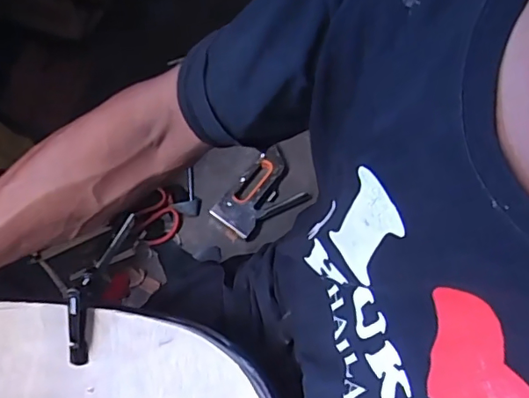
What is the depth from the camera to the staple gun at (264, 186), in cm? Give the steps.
Edge pixels: (209, 213), (286, 160)
Real size across the line of sight ≈ 16.5 cm
Size in pixels = √((286 − 209)² + (213 − 160)²) = 93 px
Focal length ≈ 510 px
Distance = focal length × real size / size in pixels = 510 × 16.5 / 93 = 90.5 cm
